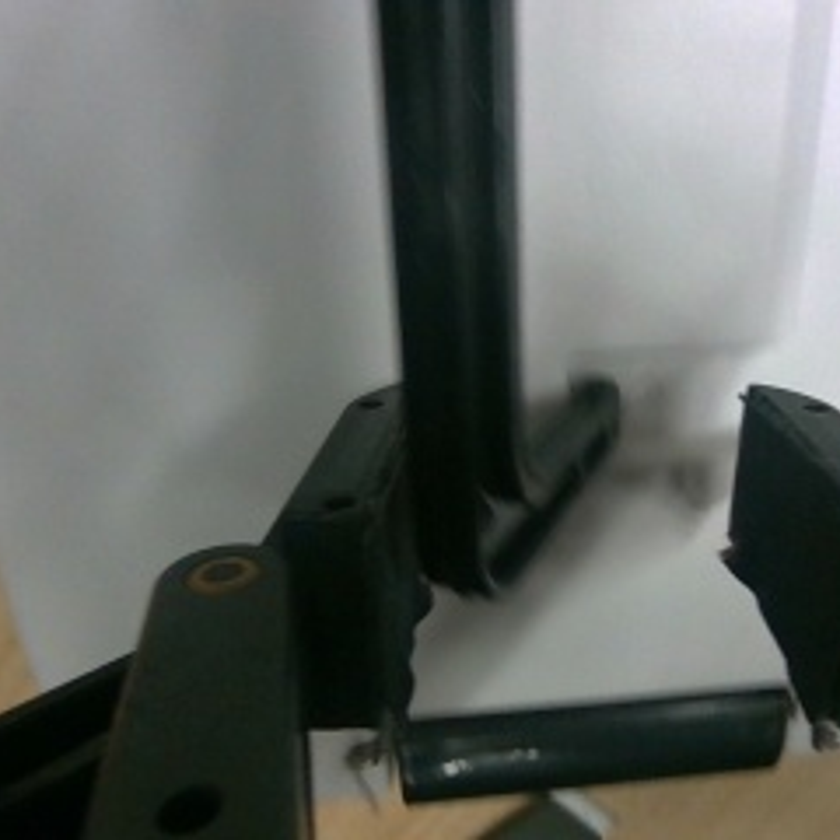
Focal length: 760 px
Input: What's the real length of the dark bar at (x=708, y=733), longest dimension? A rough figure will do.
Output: around 7cm
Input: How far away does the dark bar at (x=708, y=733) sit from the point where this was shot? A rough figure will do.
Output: around 13cm
